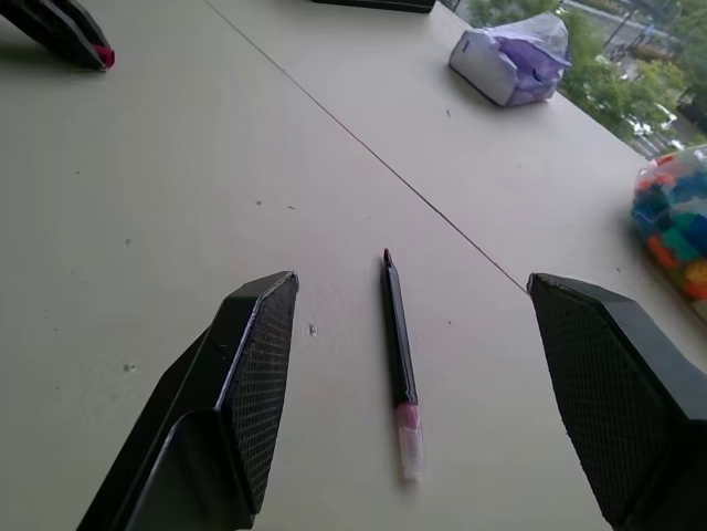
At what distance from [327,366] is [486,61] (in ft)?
1.370

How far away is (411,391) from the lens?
21.8 cm

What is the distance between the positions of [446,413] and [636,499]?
6.81 inches

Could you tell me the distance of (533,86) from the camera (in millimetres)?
500

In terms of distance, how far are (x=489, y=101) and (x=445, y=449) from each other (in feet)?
1.492

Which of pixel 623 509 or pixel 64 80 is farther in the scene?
pixel 64 80

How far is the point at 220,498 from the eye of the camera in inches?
2.54

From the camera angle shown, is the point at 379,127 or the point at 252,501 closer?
the point at 252,501

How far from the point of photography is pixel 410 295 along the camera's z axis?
0.914 ft

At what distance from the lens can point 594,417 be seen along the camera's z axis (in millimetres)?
74

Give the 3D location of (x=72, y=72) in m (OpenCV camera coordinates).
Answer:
(-0.191, -0.134, 0.299)

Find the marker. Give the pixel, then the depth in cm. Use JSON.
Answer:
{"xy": [398, 342], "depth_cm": 23.6}

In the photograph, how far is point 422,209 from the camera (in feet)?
1.133

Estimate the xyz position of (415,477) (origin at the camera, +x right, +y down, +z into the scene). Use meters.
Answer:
(0.032, 0.099, 0.202)

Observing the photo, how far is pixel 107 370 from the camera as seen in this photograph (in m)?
0.184

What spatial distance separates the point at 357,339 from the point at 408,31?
0.507 meters

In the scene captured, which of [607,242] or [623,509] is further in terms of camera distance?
[607,242]

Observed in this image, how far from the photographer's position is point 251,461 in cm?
6.8
